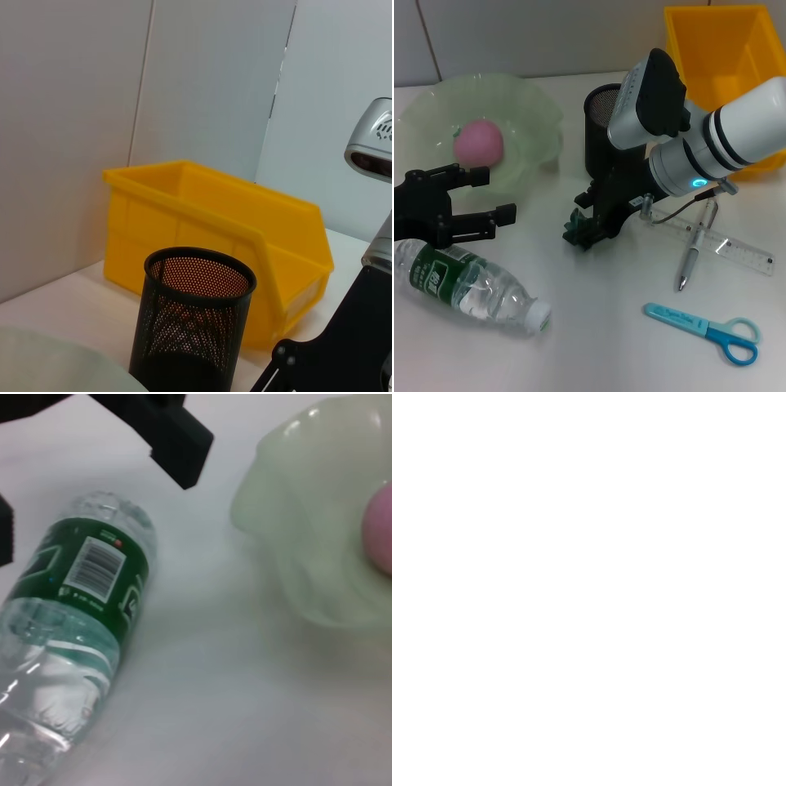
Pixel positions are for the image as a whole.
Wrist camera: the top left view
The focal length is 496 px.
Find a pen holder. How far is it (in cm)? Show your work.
Location: (196, 328)
Endpoints: (138, 314), (243, 330)
Span in pixels = sqrt((243 - 138)^2 + (330 - 314)^2) = 106 px
Actual span ≈ 7.6 cm
Distance from the camera = focal length * actual span / span in pixels = 496 * 7.6 / 106 = 35.6 cm
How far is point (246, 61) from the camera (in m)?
0.752
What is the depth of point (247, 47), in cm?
74.4
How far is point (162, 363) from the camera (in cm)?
34.7
